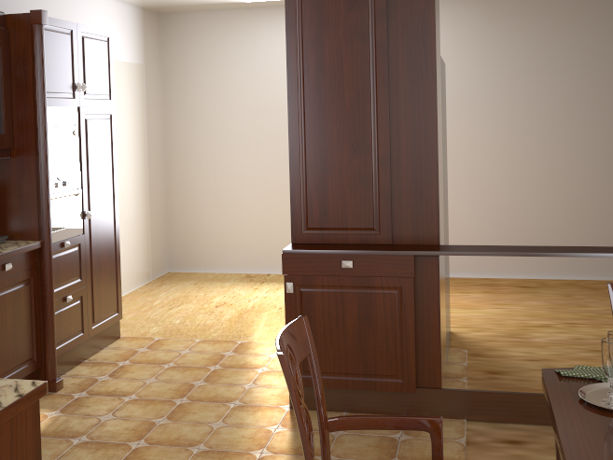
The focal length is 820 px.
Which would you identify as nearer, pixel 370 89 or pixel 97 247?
pixel 370 89

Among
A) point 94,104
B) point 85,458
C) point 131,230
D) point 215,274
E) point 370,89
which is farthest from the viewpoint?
point 215,274

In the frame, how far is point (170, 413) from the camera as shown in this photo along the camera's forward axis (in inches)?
162

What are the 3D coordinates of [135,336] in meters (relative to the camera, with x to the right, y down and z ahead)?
(-1.15, 0.71, 5.59)

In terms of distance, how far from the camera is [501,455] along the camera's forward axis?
11.8 ft

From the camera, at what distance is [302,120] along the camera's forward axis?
160 inches

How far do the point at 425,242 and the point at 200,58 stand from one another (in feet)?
13.8

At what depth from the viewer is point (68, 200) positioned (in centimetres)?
471

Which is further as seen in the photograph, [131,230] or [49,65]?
[131,230]

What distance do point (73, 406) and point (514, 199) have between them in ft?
14.3

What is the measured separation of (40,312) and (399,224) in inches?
77.6

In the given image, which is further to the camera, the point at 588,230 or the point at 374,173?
the point at 588,230

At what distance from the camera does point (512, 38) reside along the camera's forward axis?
702 centimetres

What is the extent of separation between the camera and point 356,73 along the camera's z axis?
13.0 feet

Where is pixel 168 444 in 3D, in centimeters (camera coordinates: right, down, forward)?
(-61, 94, 373)

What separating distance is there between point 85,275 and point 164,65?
3.27m

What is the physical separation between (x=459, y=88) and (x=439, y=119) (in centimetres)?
306

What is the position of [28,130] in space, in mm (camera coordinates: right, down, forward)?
(-1478, -528, 4292)

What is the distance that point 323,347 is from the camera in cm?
402

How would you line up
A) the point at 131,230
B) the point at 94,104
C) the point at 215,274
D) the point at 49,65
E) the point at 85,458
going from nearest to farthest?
the point at 85,458
the point at 49,65
the point at 94,104
the point at 131,230
the point at 215,274

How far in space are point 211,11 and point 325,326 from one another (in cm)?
439

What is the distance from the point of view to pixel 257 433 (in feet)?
12.6

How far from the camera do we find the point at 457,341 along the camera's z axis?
17.6 feet
